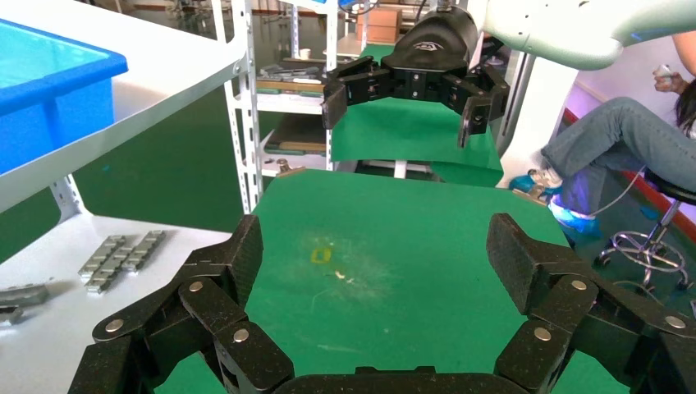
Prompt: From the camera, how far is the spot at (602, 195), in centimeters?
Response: 234.3 centimeters.

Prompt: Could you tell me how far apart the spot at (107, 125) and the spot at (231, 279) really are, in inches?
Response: 11.6 inches.

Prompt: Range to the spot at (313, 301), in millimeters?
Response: 512 millimeters.

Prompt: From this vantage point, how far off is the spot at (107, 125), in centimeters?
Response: 32.8 centimeters.

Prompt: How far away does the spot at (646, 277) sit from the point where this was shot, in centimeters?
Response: 171.9 centimeters.

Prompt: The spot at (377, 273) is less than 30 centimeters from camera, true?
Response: No.

